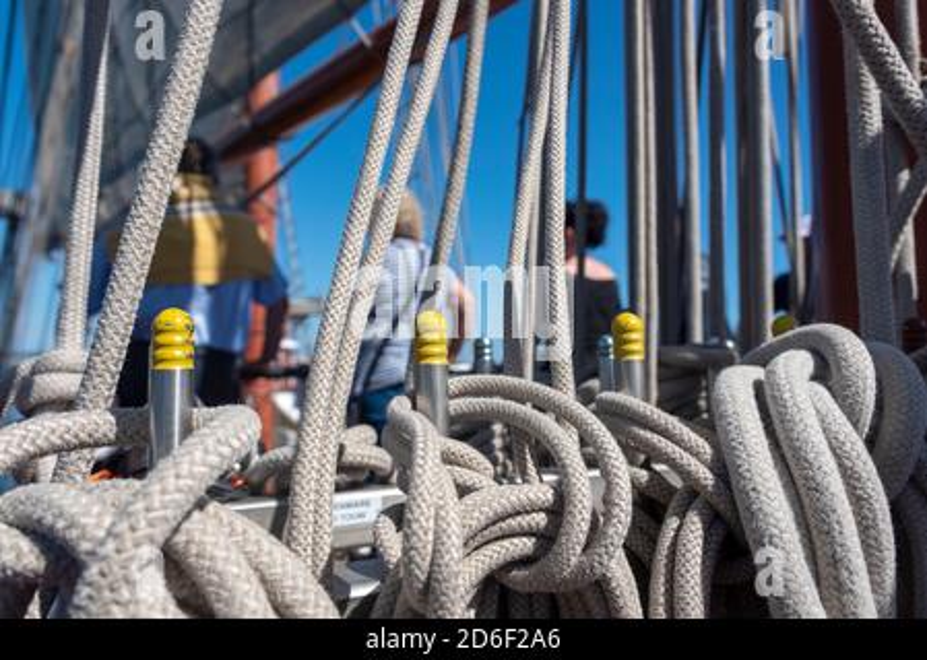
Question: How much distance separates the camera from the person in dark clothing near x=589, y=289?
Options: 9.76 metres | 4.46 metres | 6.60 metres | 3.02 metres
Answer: 4.46 metres

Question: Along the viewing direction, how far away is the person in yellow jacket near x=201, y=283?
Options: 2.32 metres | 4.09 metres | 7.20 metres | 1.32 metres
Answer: 4.09 metres

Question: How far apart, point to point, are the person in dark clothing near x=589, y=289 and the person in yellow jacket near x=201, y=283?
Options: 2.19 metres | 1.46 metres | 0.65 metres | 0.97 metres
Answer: 1.46 metres

